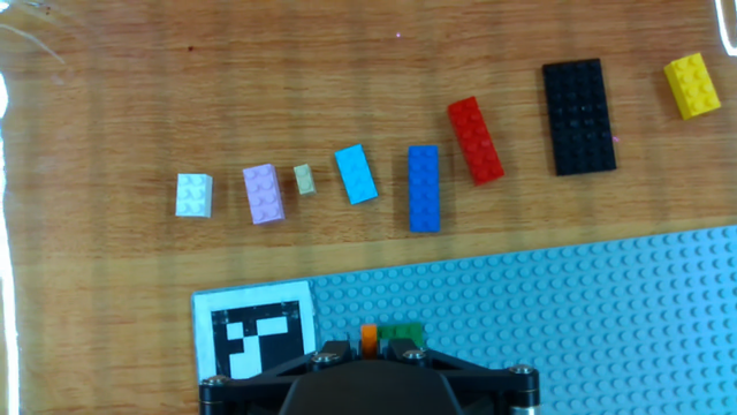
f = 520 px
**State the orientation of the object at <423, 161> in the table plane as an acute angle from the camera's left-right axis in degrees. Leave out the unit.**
90

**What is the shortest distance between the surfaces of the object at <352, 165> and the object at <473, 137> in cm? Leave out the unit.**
5.2

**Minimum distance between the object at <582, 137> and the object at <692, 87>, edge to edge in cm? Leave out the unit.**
3.3

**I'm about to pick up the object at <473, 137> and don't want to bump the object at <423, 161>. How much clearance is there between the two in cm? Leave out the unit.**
1.2

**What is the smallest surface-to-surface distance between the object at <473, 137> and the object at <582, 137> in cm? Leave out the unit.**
3.0

